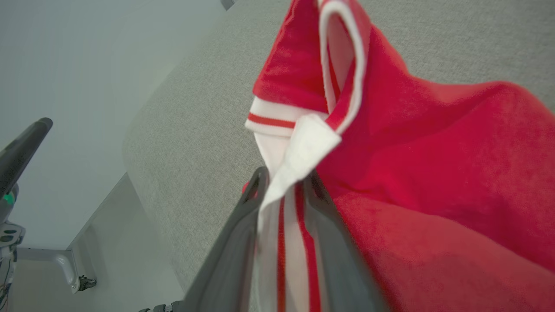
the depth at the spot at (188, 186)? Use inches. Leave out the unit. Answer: 10.3
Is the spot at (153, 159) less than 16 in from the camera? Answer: Yes.
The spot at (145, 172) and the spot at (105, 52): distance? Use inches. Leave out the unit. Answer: 18.9
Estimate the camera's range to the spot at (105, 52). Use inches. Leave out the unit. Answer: 22.3
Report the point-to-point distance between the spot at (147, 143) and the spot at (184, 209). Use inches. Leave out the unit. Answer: 6.7
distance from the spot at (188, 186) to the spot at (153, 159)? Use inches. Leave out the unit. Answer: 4.3
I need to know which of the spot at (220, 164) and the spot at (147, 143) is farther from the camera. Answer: spot at (147, 143)
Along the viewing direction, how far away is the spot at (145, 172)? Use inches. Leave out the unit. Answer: 12.7
